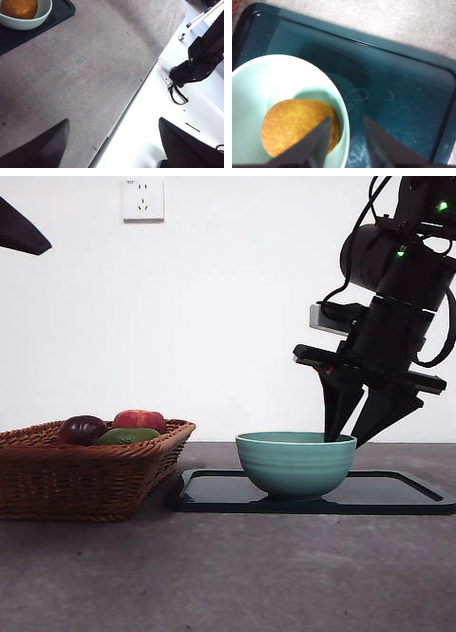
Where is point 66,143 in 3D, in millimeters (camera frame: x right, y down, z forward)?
(-35, 43, 116)

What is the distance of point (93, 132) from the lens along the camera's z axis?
0.314 metres

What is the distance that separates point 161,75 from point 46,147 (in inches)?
17.56

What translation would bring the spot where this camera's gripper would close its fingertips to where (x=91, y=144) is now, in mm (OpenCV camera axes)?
(-46, 85, 180)

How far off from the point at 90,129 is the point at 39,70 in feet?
0.504

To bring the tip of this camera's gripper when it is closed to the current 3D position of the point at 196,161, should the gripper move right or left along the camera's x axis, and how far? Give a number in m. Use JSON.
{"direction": "right", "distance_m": 0.037}

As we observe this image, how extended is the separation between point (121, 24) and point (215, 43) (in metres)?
0.264

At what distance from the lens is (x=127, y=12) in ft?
1.763

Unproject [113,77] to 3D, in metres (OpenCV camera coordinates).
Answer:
(-0.004, -0.016, 0.394)

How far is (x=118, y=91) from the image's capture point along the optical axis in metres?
0.385

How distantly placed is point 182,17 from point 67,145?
72.6cm

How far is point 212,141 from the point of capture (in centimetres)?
48.8

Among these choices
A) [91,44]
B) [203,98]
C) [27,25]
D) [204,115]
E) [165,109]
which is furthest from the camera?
[203,98]

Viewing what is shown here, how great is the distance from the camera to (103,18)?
0.466m

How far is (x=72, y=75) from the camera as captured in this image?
0.342 m

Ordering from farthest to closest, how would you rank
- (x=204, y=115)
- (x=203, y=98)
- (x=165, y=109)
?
(x=203, y=98), (x=204, y=115), (x=165, y=109)

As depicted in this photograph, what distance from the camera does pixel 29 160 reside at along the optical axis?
74 mm

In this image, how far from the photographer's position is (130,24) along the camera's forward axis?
52.2 centimetres

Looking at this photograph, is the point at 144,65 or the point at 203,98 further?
the point at 203,98

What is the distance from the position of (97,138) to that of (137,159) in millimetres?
100

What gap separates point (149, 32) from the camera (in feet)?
1.823

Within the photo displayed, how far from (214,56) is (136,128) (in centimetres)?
24.4

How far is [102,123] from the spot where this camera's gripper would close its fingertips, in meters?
0.216

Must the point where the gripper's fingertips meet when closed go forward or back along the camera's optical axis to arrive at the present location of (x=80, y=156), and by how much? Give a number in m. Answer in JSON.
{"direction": "forward", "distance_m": 0.162}

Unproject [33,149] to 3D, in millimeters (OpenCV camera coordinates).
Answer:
(-40, 33, 79)

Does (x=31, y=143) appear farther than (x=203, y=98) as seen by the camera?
No

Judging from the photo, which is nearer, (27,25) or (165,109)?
(27,25)
